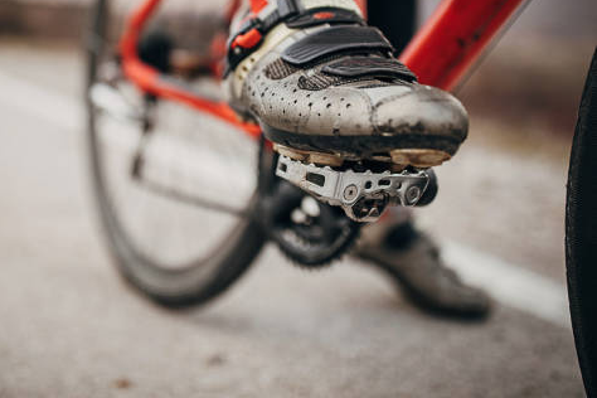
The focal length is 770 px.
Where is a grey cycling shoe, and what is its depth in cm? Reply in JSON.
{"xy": [335, 86], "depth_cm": 52.3}
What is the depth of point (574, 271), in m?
0.501
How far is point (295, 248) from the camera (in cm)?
64.7
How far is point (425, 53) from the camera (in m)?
0.604
